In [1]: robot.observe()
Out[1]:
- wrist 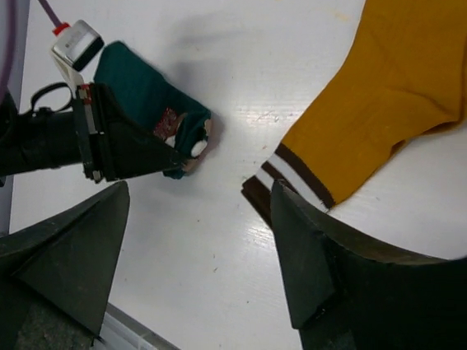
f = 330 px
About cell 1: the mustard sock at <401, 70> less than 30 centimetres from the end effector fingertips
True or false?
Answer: true
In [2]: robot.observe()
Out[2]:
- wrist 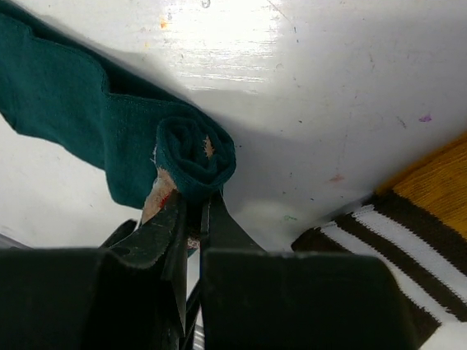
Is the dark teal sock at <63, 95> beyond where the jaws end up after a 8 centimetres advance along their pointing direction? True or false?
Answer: false
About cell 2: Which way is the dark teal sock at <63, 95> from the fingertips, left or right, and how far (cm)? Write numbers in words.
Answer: seven centimetres left
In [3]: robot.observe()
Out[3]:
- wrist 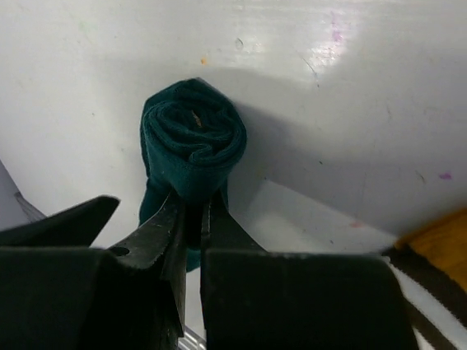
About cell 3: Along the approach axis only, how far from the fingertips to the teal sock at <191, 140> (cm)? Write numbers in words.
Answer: one centimetre
